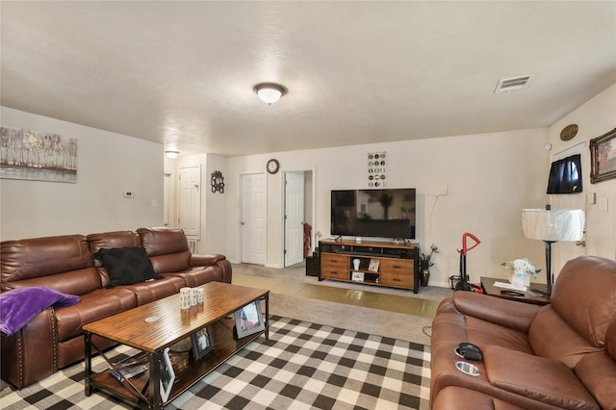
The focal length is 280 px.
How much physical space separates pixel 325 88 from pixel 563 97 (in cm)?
235

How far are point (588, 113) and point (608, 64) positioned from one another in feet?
3.04

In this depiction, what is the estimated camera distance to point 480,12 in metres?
1.56

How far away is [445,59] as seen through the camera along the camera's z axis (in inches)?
80.9

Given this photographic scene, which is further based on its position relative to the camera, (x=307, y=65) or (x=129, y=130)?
(x=129, y=130)

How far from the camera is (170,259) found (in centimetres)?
346

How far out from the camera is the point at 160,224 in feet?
16.4

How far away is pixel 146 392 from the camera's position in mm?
1657

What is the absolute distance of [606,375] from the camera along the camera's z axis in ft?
3.54

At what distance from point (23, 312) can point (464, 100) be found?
3.96 m

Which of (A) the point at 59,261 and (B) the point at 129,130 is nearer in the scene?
(A) the point at 59,261

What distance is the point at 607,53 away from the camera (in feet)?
6.44

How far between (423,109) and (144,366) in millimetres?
3413

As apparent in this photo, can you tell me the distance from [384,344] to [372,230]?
2.25 metres

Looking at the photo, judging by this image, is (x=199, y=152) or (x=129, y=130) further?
(x=199, y=152)

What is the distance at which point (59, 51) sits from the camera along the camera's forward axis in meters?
1.99

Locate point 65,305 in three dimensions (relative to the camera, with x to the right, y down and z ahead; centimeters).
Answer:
(-183, 76, 213)

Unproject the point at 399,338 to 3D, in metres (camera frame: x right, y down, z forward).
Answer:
(0.85, 1.23, 2.58)

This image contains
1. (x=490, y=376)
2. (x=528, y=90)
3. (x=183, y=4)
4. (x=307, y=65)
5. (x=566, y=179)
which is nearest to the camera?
(x=490, y=376)

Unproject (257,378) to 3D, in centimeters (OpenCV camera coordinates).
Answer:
(-35, 121, 196)

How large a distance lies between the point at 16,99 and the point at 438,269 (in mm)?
5651

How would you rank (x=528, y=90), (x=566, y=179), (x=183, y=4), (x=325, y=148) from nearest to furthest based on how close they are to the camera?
(x=183, y=4) → (x=528, y=90) → (x=566, y=179) → (x=325, y=148)

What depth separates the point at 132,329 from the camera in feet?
5.74
